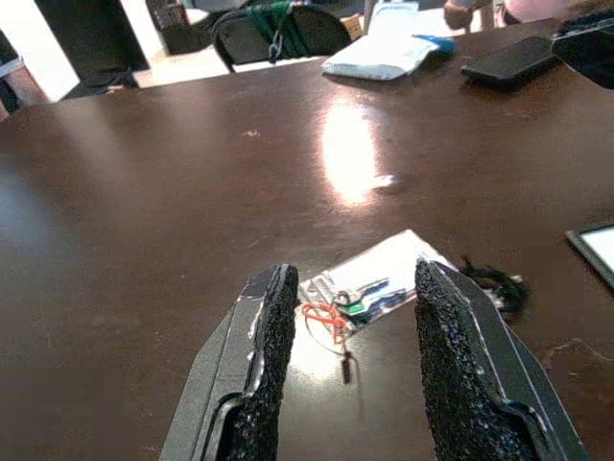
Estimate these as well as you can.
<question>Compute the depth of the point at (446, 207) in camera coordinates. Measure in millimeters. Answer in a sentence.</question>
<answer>The point at (446, 207) has a depth from the camera of 323 mm.</answer>
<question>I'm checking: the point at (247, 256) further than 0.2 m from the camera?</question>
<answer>yep</answer>
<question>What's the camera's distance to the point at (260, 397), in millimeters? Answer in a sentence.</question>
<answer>The range from the camera to the point at (260, 397) is 70 mm.</answer>
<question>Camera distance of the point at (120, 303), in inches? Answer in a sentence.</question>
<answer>Along the camera's viewing axis, the point at (120, 303) is 11.4 in out.</answer>
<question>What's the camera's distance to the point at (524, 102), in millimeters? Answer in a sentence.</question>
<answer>In camera coordinates, the point at (524, 102) has a depth of 447 mm.</answer>
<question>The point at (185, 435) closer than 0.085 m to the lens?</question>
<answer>yep</answer>
